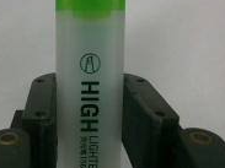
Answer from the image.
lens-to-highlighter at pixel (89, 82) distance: 8.9 cm
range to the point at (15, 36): 17.0 cm
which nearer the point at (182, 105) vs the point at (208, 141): The point at (208, 141)
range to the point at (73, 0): 8.1 cm
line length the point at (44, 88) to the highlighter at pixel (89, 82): 1.5 cm
